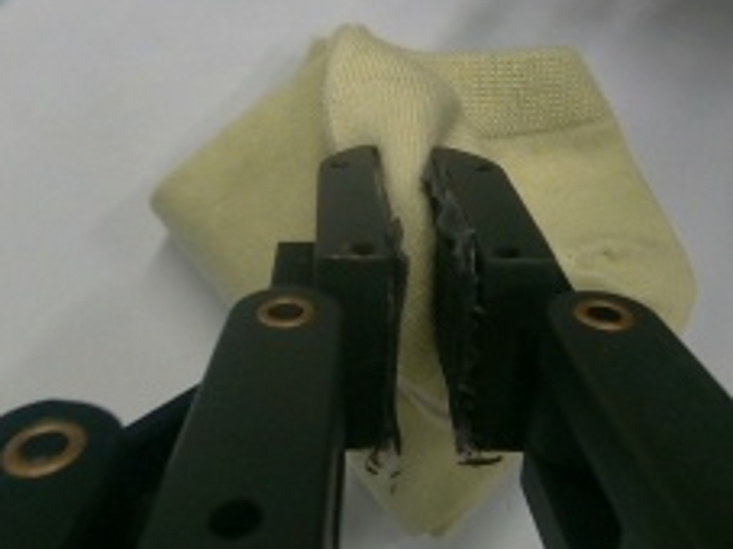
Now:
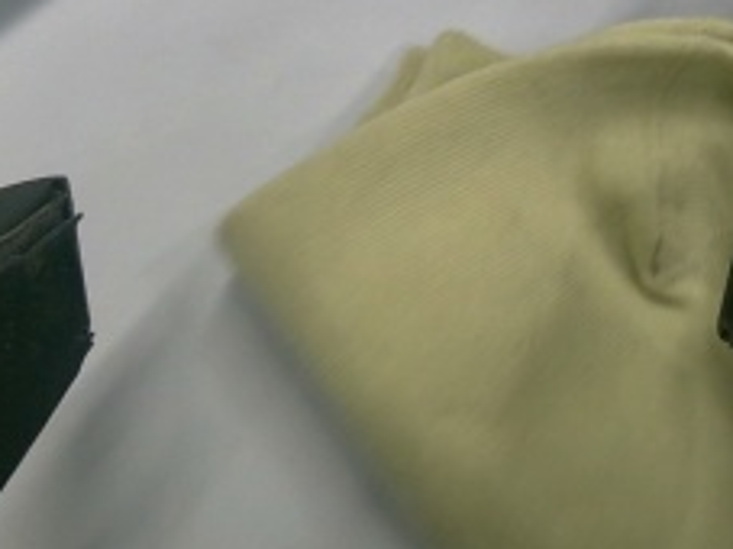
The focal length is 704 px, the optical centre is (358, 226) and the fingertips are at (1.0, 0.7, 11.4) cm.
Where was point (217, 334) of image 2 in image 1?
[157, 281]
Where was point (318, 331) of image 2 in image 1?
[226, 278]
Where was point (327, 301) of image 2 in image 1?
[230, 253]
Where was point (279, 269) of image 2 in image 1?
[194, 229]
